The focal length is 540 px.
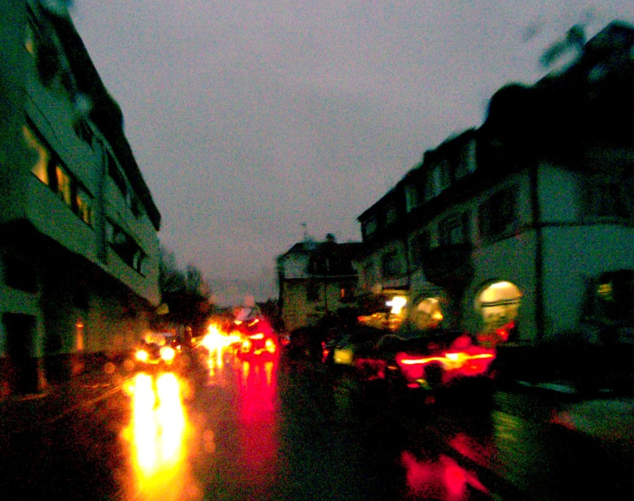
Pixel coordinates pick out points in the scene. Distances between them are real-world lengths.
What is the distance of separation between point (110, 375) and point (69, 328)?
2.30 metres

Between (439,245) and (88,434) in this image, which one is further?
(439,245)

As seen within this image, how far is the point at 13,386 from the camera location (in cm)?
1367

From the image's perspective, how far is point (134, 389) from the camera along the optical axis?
22.6m

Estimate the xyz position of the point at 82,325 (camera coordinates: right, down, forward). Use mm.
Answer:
(-9346, 2910, 20530)

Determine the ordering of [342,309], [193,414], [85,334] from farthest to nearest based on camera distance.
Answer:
1. [342,309]
2. [85,334]
3. [193,414]

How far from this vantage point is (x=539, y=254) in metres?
18.7

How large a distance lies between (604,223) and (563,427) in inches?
646

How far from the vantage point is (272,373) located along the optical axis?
31.3 meters

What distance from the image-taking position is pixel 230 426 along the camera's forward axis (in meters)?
8.15

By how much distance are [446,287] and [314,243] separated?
30.3 metres

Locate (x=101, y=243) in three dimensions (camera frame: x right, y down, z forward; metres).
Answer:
(-8.93, -0.29, 21.85)

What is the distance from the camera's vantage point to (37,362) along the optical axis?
48.9 ft

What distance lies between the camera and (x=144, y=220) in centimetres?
3457

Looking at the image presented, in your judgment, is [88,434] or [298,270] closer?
[88,434]

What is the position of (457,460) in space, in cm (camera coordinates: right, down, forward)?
(160, 241, 611)

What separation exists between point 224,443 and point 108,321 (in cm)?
2044

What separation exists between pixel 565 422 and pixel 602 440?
1.58 ft

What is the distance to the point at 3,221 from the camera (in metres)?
12.6

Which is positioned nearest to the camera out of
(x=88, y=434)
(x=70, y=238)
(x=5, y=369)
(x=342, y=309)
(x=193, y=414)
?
(x=193, y=414)

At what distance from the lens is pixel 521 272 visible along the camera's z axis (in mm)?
19731

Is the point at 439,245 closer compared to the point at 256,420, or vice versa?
the point at 256,420

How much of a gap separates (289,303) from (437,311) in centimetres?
2634
